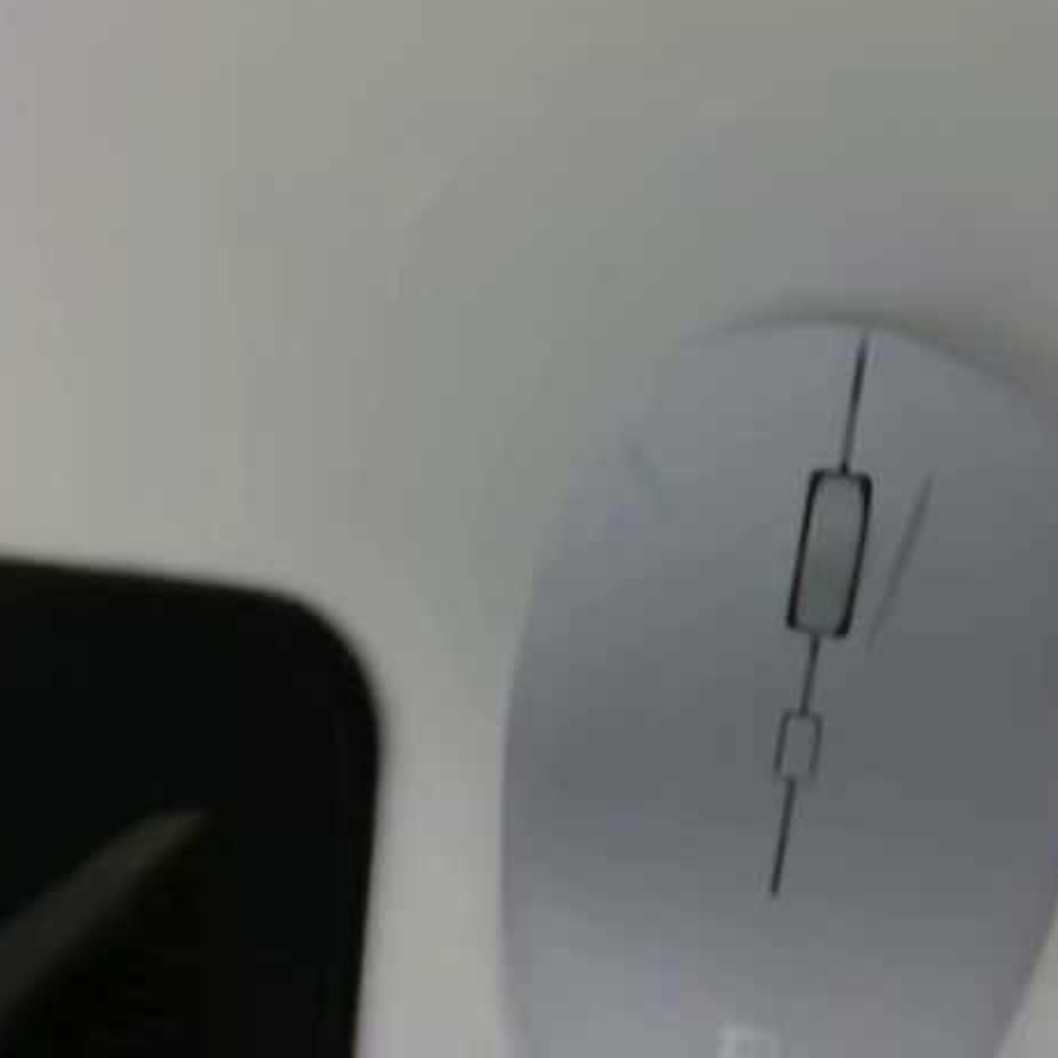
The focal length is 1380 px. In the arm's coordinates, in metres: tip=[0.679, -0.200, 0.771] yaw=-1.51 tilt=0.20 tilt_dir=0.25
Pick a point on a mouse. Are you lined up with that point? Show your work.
Mouse: at (800, 699)
Spot straight below the gripper: (728, 714)
Error right in the image: about 0.008 m
Error up in the image: about 0.003 m
Image right, in the arm's axes = (cos(yaw), sin(yaw)) = (cos(-1.51), sin(-1.51)) = (0.061, -0.998)
Image up, in the arm's axes = (-sin(yaw), cos(yaw)) = (0.998, 0.061)
Move = error right * image right + error up * image up = 0.008 * (0.061, -0.998) + 0.003 * (0.998, 0.061) = (0.003, -0.008) m
Target = tip + move = (0.679, -0.200) + (0.003, -0.008) = (0.682, -0.208) m
Length of the move = sqrt(0.003^2 + (-0.008)^2) = 0.009 m
Lined up (within 0.02 m)? 0.009 < 0.02, so yes
